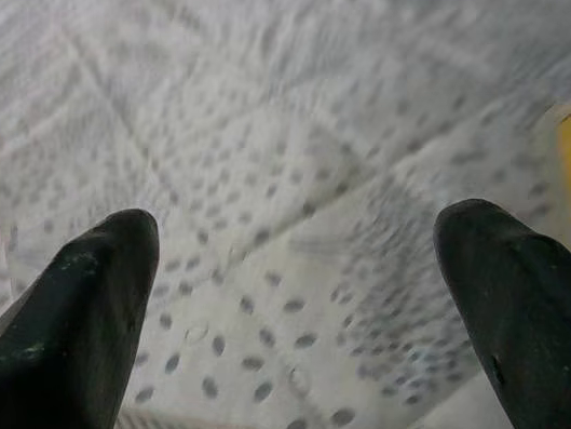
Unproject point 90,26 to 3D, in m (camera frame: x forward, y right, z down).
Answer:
(0.453, -0.208, -0.200)

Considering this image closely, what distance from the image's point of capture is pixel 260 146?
0.267 m

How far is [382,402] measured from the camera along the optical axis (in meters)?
0.163

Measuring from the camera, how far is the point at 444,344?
0.561 feet

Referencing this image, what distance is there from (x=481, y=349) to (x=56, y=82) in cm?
41.2

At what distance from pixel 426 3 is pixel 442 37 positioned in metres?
0.051

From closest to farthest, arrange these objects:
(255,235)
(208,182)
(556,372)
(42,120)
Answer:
(556,372) → (255,235) → (208,182) → (42,120)

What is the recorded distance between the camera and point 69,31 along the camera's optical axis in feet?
1.502

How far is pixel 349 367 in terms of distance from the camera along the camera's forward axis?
6.80 inches

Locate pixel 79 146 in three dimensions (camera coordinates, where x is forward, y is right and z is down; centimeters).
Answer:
(30.9, -14.8, -4.9)

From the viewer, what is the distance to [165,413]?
176 millimetres

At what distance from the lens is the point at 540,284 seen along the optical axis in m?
0.068

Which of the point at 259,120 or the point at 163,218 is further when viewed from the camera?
the point at 259,120

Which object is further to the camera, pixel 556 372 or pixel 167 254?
pixel 167 254

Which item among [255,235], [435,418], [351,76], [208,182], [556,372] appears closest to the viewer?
[556,372]

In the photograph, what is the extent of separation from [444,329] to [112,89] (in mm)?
308

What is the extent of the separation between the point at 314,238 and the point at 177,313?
7.4 cm

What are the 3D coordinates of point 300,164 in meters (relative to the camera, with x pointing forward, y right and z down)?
(0.249, 0.008, -0.028)

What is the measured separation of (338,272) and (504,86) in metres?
0.156

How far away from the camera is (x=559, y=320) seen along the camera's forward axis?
0.063 m

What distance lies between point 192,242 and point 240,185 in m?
0.043

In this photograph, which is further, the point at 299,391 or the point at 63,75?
the point at 63,75

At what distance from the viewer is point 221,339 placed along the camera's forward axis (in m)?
0.191
